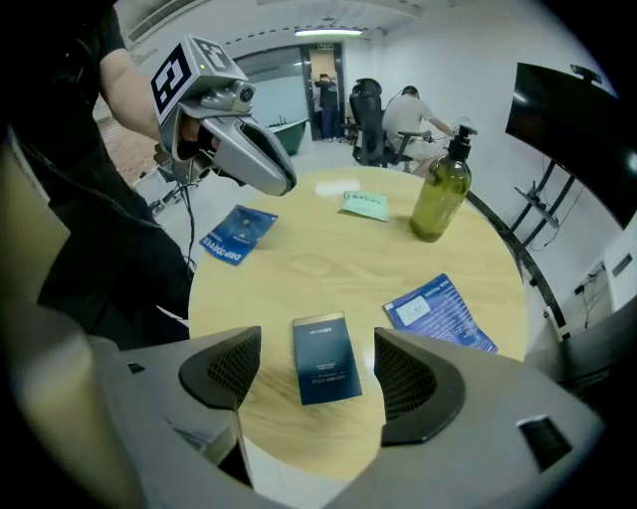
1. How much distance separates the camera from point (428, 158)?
Point (428, 158) sits about 180 cm away.
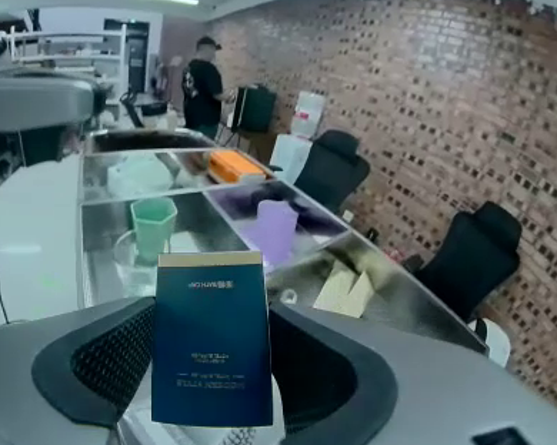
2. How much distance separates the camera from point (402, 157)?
Point (402, 157) sits about 228 cm away.
